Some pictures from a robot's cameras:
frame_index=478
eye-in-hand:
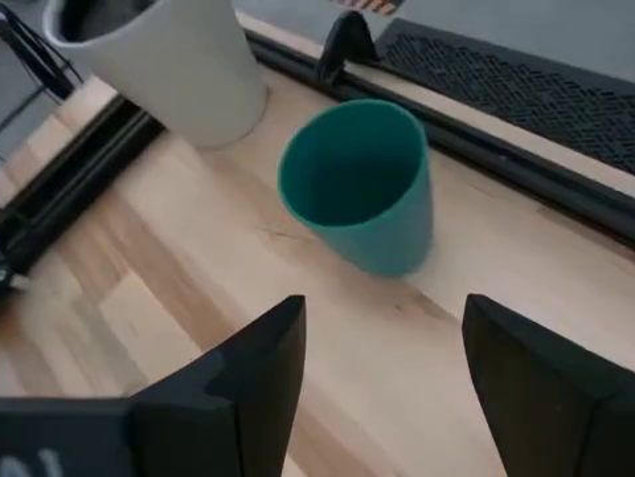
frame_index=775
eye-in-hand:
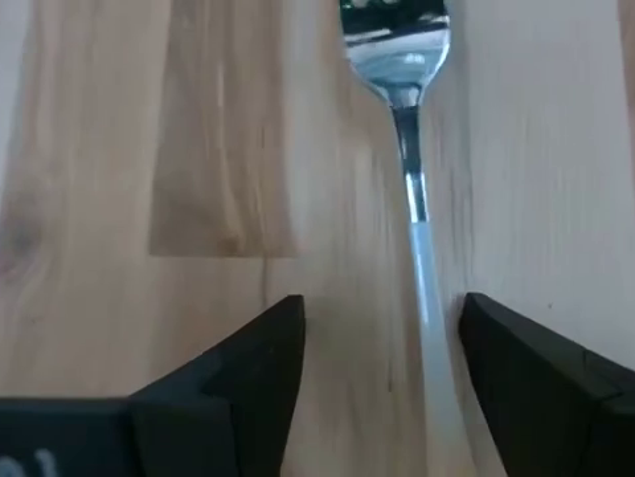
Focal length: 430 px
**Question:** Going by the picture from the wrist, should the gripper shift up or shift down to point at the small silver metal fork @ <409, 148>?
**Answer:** Up

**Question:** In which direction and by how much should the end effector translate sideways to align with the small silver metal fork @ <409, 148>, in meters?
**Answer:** Right 0.005 metres

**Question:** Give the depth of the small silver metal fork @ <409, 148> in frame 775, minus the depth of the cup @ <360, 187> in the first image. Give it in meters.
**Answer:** -0.173 metres

